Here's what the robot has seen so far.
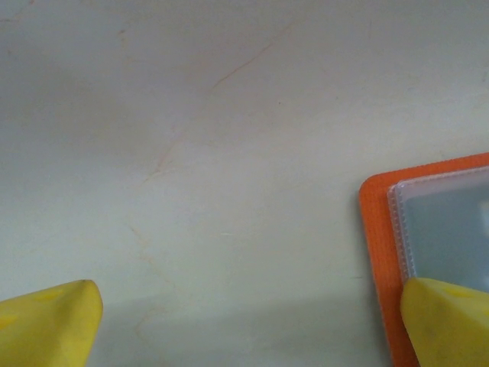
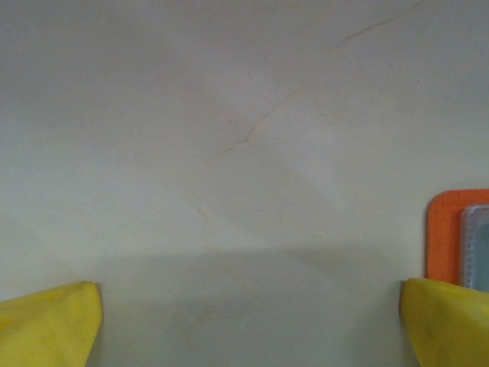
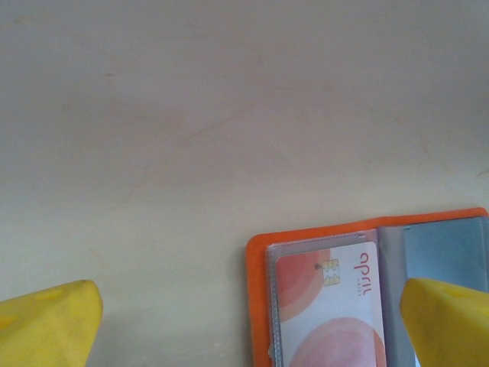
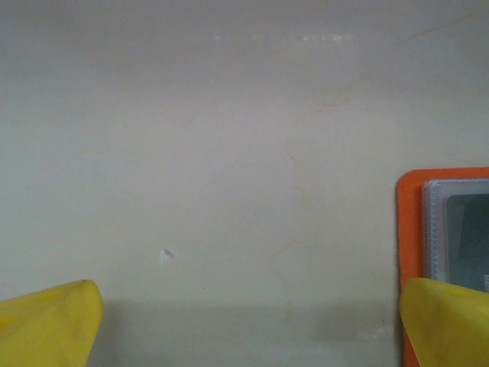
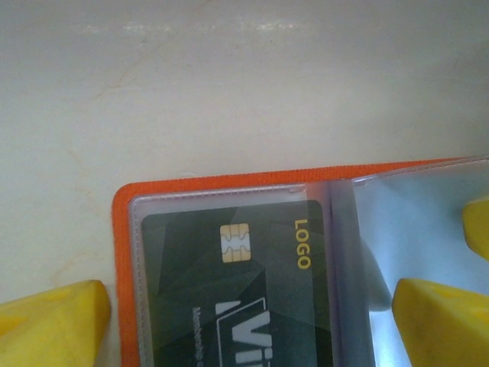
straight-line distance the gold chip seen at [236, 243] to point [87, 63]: 73mm
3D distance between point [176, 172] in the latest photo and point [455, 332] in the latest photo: 84mm
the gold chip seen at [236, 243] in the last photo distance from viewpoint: 89mm
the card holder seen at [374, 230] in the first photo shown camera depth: 107mm
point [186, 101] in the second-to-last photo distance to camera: 114mm
